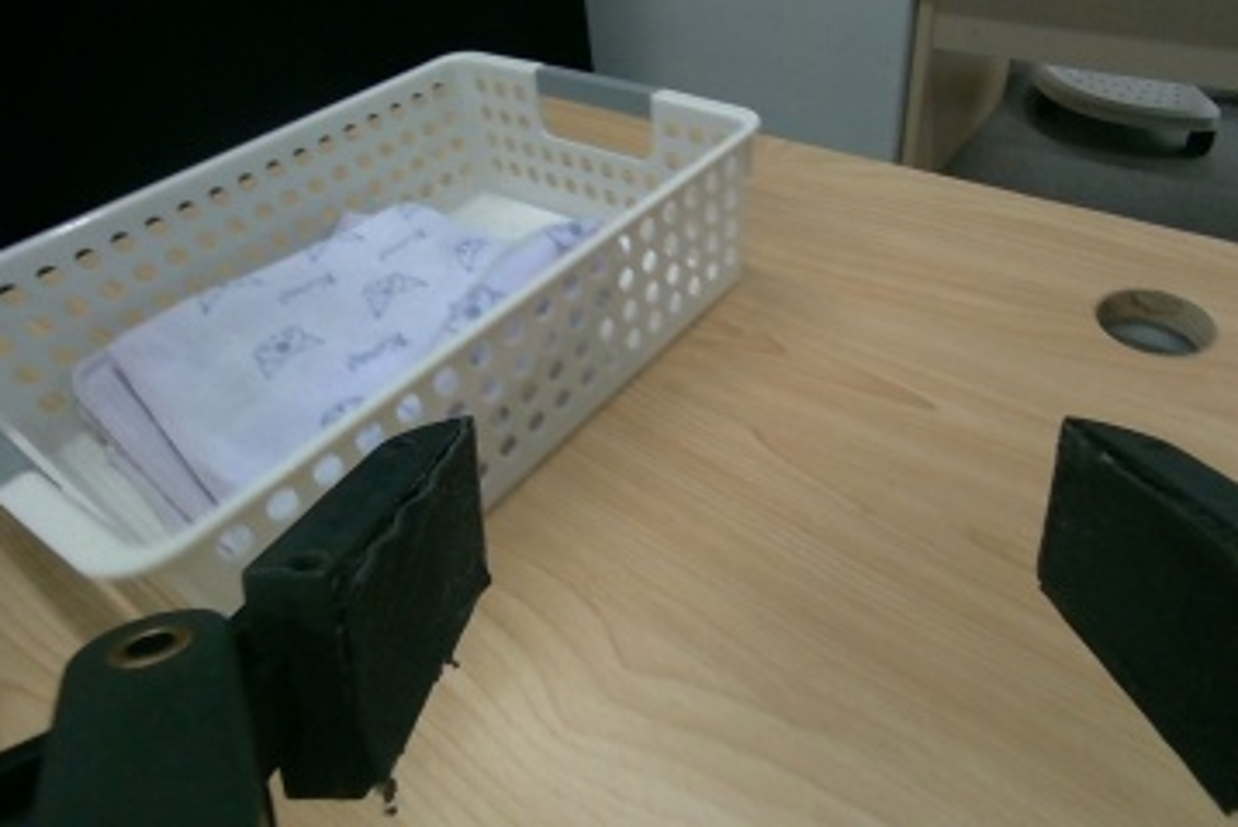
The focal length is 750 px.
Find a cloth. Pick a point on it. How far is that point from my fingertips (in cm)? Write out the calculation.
Where the fingertips would meet: pixel (756, 455), depth ≈ 11.2 cm
Cloth: pixel (223, 382), depth ≈ 30.8 cm
Ahead = object depth − fingertip depth = 30.8 − 11.2 = 19.6 cm
Right of the fingertips ≈ -20.4 cm
Down from the fingertips ≈ -1.8 cm
Total distance = √(ahead² + right² + down²) = √(19.6² + (-20.4)² + (-1.8)²) = 28.3 cm
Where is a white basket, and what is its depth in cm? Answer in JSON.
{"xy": [440, 140], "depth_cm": 43.1}
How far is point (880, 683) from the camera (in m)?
0.23
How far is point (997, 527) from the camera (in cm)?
26.5
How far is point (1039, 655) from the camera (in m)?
0.23
